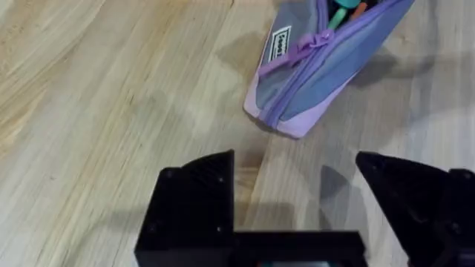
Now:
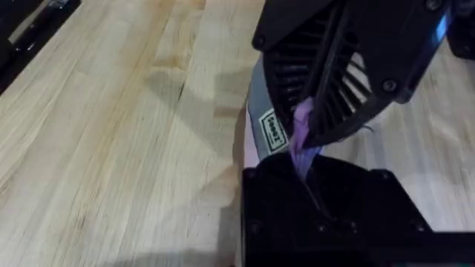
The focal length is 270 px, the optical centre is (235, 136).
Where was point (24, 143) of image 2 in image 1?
[83, 22]
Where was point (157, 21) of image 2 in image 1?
out of view
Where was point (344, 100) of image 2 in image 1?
moved
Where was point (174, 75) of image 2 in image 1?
out of view
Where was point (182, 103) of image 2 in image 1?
[234, 10]
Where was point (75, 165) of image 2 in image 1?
[128, 49]
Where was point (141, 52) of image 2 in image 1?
out of view
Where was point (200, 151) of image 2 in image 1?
[245, 58]
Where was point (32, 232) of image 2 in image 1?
[88, 99]
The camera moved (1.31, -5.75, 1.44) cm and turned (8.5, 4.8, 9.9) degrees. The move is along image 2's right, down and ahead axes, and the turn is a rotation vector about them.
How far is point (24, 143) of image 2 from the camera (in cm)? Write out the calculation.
In image 1: (83, 22)
Lens distortion: small
Corrected for the turn = (83, 22) rotated by (-8.5, -4.8, -9.9) degrees = (45, 91)
Parallax in y = 91 - 143 = -52 px
Pixels from centre = 91 - 136 = -45 px
Depth = (focal length * move down - pixels from centre * move ahead) / parallax = (270 * (-5.75) - (-45) * 1.44) / (-52) = (-1552.5 - (-64.8)) / (-52) = -1487.7 / (-52) = 28.6 cm
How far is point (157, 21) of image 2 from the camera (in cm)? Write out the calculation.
In image 1: out of view, so can't triangulate
Depth: about 38.5 cm
